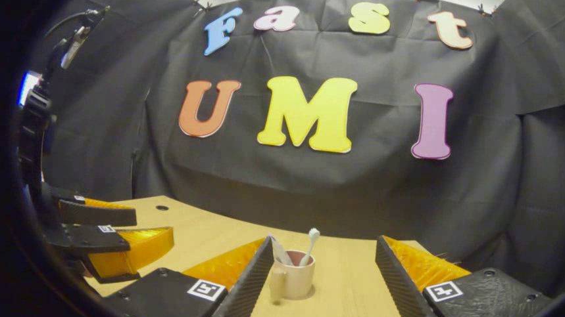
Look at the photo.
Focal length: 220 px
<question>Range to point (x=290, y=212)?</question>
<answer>Close to 0.740 meters.</answer>
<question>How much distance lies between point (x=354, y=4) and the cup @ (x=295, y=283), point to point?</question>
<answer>1.209 meters or so.</answer>
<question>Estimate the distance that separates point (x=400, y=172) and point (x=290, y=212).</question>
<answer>Estimated: 0.418 meters.</answer>
